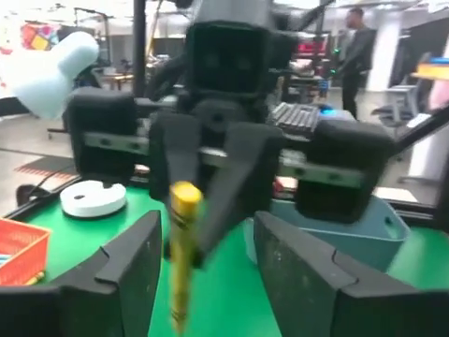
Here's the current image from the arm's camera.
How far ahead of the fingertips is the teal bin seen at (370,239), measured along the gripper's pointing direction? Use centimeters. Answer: Roughly 21.4 cm.
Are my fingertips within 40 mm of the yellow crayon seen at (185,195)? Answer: yes
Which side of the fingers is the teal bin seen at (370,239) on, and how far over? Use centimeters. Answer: Roughly 21.5 cm right for the teal bin seen at (370,239).
